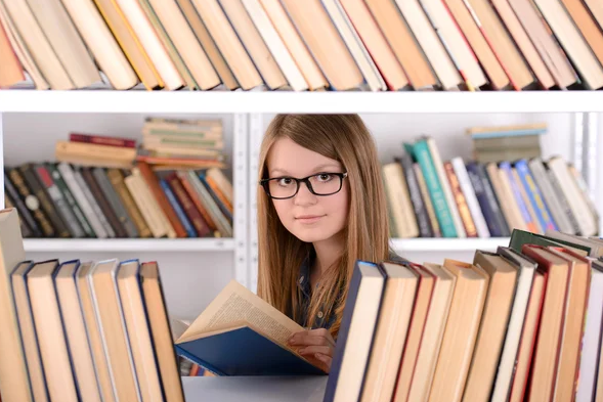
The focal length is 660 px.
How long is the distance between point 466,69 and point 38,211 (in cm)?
200

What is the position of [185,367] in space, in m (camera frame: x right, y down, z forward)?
(-0.42, 0.61, 2.39)

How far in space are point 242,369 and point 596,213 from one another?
1879mm

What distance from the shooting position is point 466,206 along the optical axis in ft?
7.98

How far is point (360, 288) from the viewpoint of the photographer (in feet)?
2.40

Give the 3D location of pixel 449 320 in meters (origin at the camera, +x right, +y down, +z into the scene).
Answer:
(0.17, 0.14, 0.76)

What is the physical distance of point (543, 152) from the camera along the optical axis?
9.18 feet

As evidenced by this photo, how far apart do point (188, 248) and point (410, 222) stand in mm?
828

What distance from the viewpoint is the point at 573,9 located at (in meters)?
0.81

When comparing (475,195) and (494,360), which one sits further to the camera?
(475,195)

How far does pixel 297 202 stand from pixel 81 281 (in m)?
0.58

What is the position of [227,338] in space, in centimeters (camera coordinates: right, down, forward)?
(-10, 18, 89)

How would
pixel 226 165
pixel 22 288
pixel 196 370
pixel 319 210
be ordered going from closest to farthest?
pixel 22 288, pixel 319 210, pixel 196 370, pixel 226 165

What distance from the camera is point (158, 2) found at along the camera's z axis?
2.57 ft

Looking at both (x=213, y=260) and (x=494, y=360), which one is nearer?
(x=494, y=360)

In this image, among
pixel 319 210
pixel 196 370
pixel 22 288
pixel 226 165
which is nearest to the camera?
pixel 22 288

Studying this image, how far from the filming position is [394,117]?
279 centimetres

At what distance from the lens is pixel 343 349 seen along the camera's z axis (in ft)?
2.46

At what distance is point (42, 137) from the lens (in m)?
2.70

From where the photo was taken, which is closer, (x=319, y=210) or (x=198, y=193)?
(x=319, y=210)

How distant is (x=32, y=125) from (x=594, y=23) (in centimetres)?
239

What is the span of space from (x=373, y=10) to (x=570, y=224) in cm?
190

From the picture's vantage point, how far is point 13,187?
2.39 meters
